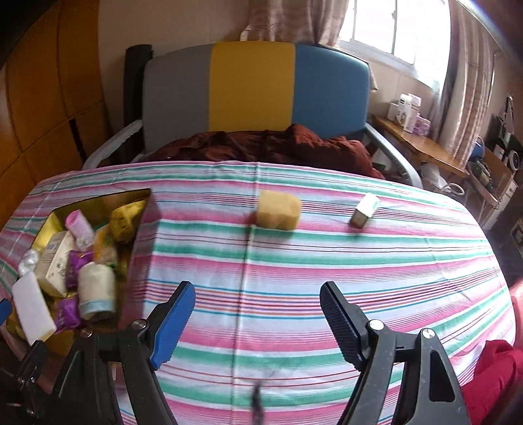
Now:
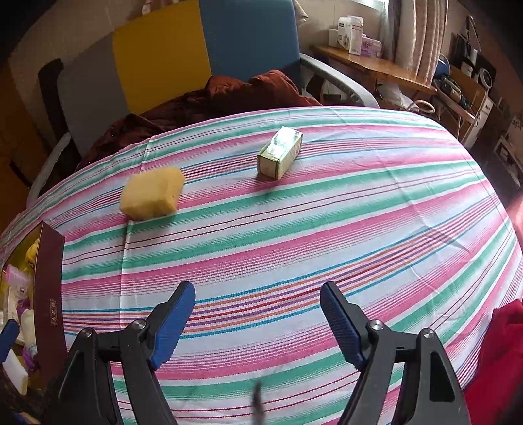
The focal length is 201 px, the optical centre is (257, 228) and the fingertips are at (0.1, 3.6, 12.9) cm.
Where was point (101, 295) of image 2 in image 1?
[217, 275]
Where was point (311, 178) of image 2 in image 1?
[381, 233]
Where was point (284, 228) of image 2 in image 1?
[366, 260]
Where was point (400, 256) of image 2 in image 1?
[425, 293]
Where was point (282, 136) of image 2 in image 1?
[368, 199]
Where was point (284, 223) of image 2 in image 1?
[366, 257]
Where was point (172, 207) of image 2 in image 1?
[294, 225]
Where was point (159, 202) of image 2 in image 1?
[290, 219]
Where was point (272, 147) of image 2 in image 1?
[362, 206]
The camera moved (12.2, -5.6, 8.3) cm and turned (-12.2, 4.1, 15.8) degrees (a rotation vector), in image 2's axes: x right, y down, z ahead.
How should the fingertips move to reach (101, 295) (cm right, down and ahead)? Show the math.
In image 1: (217, 275)
Lens distortion: too large to triangulate
Estimated depth ≈ 17.2 cm
Right of the camera ≈ -18.1 cm
Down from the camera ≈ 7.9 cm
From the fingertips = (right, down, depth) - fingertips = (-18.1, 7.9, 17.2) - (0.1, 3.6, 12.9) = (-18.2, 4.3, 4.3) cm
Is that point where the fingertips would close? no
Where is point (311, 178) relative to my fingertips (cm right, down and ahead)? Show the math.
In image 1: (381, 233)
Lens distortion: too large to triangulate
Estimated depth ≈ 24.0 cm
Right of the camera ≈ 6.8 cm
Down from the camera ≈ -6.2 cm
From the fingertips = (right, down, depth) - fingertips = (6.8, -6.2, 24.0) - (0.1, 3.6, 12.9) = (6.7, -9.8, 11.1) cm
Is that point where the fingertips would close? no
